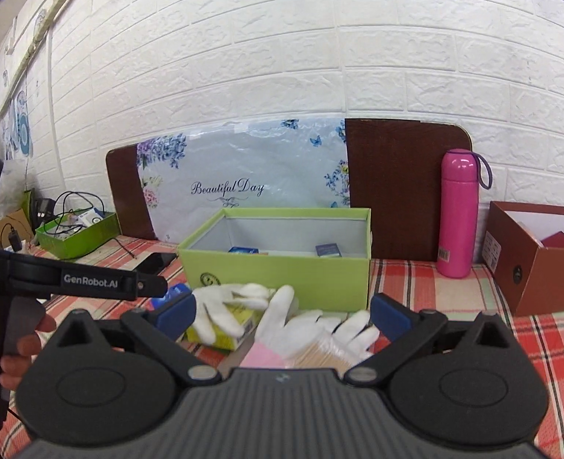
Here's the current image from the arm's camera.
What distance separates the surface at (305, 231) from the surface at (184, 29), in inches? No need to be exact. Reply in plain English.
The segment joining the surface at (305, 231) and the surface at (184, 29) has a length of 19 in.
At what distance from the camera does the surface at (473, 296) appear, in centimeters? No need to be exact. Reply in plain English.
The surface at (473, 296) is at a depth of 32 cm.
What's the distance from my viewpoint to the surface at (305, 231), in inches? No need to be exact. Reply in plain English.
The z-distance from the camera to the surface at (305, 231) is 19 in.
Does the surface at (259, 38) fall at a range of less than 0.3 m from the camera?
No.
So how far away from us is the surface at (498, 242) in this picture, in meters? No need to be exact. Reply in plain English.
The distance between the lens and the surface at (498, 242) is 0.34 m.
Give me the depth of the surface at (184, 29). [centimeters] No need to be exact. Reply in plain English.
From the viewpoint of this photo, the surface at (184, 29) is 44 cm away.
